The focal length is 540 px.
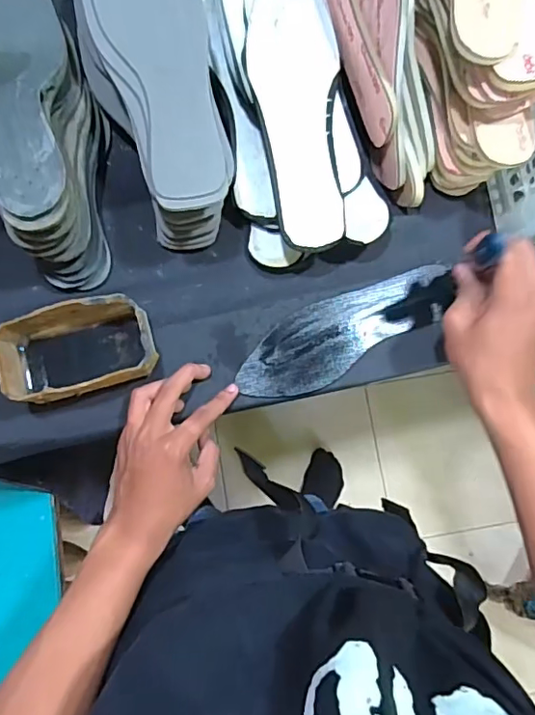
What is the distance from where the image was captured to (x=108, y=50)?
44.5 centimetres

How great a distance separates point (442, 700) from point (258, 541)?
0.219 metres

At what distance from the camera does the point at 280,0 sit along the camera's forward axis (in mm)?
492

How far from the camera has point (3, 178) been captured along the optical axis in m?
0.404

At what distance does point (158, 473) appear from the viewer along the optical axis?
1.521 ft

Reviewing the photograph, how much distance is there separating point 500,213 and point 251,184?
0.260 meters

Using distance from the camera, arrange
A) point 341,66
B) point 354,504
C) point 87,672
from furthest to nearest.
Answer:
point 354,504, point 341,66, point 87,672

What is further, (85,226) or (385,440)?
(385,440)

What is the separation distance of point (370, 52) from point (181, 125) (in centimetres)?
18.0

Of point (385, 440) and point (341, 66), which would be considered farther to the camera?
point (385, 440)

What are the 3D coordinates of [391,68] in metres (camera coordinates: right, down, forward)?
(0.105, -0.244, 0.456)

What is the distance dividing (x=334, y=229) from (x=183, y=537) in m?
0.323

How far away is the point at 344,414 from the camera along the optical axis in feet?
4.498

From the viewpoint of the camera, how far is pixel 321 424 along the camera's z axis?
1.366 metres

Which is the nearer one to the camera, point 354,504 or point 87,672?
point 87,672

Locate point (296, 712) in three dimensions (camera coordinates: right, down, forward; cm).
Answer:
(1.4, 17.1, 26.5)

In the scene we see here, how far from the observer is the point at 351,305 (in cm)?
54.1

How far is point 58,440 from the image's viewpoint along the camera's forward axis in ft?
1.714

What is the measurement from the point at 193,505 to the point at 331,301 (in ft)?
0.769

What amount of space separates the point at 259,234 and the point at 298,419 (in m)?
0.876

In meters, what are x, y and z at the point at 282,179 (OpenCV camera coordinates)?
(0.014, -0.159, 0.481)

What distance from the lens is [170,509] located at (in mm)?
471

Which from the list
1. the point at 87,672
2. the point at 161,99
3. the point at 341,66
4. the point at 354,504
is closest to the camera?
the point at 87,672
